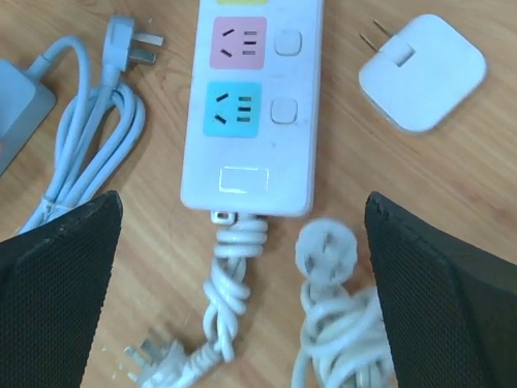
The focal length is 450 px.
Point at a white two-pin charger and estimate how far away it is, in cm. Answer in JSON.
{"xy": [423, 72], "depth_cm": 26.6}
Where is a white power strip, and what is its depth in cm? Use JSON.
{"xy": [252, 110], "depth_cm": 26.7}
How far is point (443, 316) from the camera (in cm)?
8.8
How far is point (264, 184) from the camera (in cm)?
25.9
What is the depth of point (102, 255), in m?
0.134
